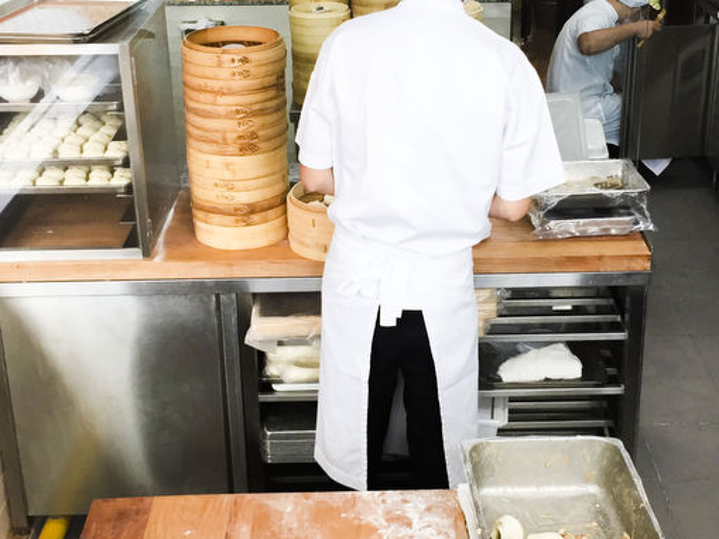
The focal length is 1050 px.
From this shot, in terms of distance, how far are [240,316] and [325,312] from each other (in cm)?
39

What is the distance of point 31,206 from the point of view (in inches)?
114

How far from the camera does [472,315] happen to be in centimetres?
240

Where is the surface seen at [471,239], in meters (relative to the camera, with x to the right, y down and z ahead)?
(0.24, -0.07, 2.30)

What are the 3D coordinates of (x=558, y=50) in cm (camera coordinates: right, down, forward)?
(86, -94, 445)

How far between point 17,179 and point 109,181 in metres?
0.24

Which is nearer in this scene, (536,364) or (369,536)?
(369,536)

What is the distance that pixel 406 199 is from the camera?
219 centimetres

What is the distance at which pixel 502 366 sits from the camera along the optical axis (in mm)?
2776

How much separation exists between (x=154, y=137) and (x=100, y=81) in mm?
272

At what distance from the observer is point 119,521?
1.89m

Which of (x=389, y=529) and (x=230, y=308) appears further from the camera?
(x=230, y=308)

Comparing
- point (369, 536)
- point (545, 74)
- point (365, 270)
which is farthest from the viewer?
point (545, 74)

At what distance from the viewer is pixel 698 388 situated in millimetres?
3653

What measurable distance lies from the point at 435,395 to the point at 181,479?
2.83 feet

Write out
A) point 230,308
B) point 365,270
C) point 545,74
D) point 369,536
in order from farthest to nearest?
1. point 545,74
2. point 230,308
3. point 365,270
4. point 369,536

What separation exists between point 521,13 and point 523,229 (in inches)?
124

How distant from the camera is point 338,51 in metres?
2.16

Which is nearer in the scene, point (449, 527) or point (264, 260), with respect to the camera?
point (449, 527)

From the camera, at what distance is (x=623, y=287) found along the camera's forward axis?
270cm

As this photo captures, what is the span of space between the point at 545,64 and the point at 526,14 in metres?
0.31

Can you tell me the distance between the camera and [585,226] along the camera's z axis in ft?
8.70

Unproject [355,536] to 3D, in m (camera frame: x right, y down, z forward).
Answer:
(-0.01, 0.46, 1.83)
